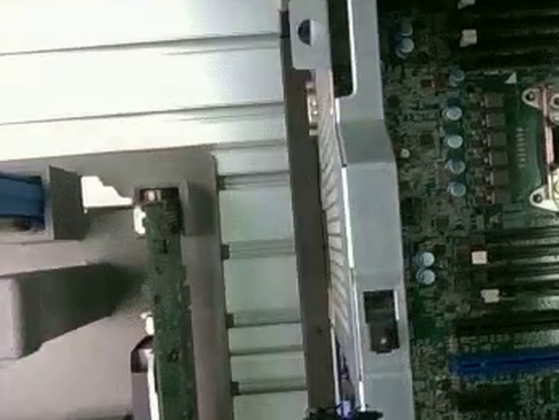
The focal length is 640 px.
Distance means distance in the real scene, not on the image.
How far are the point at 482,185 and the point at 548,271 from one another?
0.059m

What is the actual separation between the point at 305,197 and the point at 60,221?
12.9cm

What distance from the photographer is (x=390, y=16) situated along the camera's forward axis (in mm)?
348

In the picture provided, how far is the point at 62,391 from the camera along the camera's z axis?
361 mm

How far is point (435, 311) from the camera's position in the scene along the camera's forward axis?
342mm

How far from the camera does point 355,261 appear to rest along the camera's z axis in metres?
0.196

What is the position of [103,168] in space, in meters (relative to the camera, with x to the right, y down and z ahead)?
(-0.099, -0.023, 0.366)

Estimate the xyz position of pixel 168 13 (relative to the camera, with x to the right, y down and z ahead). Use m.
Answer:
(-0.063, -0.111, 0.370)

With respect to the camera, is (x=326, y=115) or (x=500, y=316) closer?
(x=326, y=115)

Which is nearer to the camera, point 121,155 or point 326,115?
point 326,115

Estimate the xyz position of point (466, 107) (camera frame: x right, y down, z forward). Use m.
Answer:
(0.102, -0.056, 0.344)

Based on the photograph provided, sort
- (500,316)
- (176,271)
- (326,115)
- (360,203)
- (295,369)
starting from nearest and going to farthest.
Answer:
(360,203)
(326,115)
(176,271)
(500,316)
(295,369)

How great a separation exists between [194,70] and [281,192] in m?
0.086

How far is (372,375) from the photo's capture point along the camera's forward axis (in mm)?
195

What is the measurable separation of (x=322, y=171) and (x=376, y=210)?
11.1 centimetres

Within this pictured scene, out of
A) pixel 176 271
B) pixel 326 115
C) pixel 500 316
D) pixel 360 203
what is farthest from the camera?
pixel 500 316

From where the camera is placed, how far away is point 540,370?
339 millimetres

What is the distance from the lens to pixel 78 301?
29.5 centimetres

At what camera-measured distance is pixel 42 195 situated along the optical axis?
32.8 centimetres

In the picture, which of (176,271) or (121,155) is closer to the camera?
(176,271)

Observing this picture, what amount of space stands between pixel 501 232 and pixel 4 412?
11.73 inches

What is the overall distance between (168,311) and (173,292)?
0.014 metres

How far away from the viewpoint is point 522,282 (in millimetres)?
338
